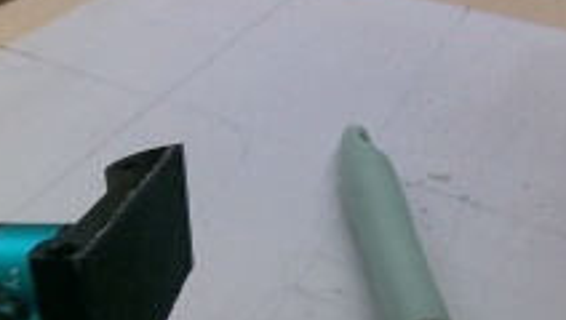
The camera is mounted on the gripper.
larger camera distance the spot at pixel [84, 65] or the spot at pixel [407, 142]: the spot at pixel [84, 65]
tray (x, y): tray not visible
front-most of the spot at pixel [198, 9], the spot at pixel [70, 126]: the spot at pixel [70, 126]
